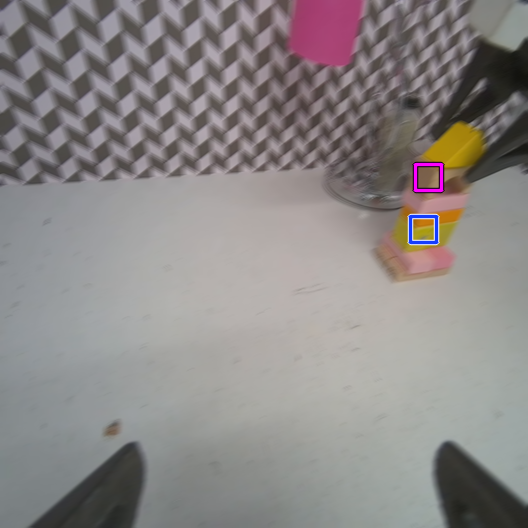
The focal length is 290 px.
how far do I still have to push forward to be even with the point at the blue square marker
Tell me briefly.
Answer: Looks like 254 millimetres.
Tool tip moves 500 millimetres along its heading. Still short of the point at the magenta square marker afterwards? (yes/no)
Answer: no
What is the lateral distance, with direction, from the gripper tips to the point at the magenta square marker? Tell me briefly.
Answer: It comes to 144 millimetres right.
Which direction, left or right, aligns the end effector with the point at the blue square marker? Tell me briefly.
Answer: Right for the point at the blue square marker.
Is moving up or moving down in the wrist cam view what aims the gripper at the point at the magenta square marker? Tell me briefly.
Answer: Needs to go up.
